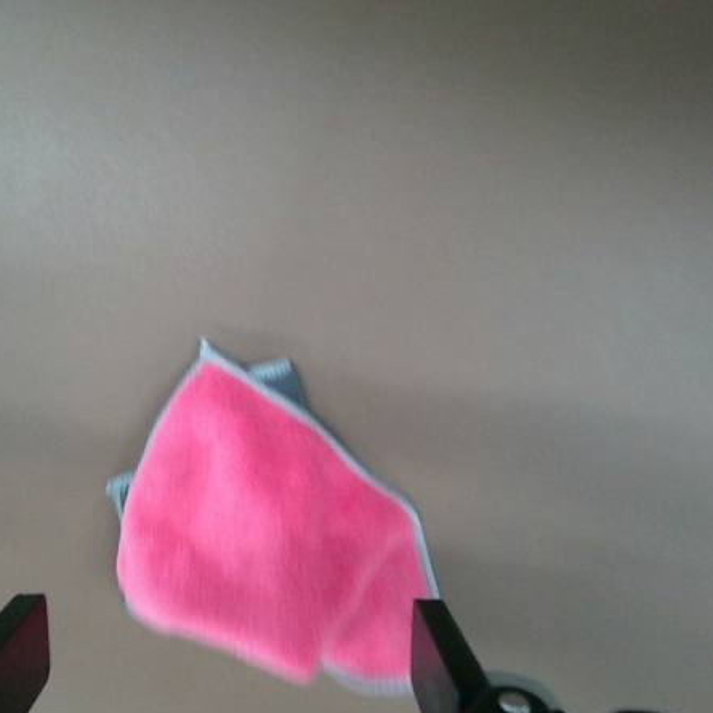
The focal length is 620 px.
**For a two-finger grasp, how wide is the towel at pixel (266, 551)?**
11.2 centimetres.

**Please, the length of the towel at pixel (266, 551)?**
15.8 centimetres.

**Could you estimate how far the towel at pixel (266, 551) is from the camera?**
27.6 centimetres.

